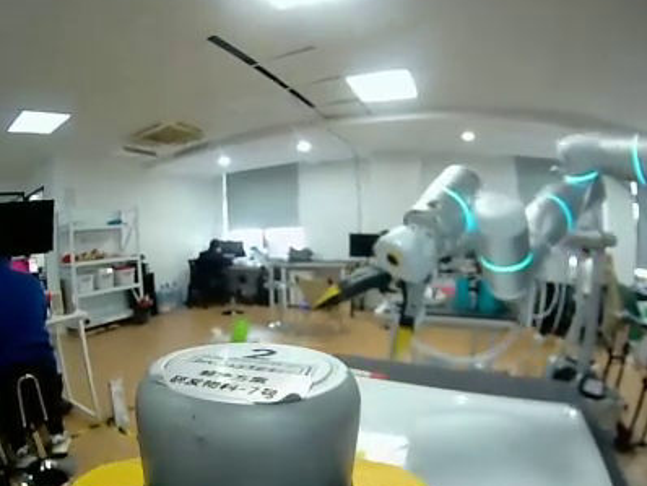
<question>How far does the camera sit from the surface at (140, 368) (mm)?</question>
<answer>2629 mm.</answer>
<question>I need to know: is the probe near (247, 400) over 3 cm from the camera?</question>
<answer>Yes.</answer>
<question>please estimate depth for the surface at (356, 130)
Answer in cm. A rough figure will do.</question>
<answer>437 cm.</answer>
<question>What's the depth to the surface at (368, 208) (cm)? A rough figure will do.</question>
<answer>543 cm.</answer>
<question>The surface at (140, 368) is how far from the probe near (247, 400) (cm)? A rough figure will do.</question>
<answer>322 cm.</answer>
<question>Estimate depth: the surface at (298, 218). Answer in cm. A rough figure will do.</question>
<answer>574 cm.</answer>
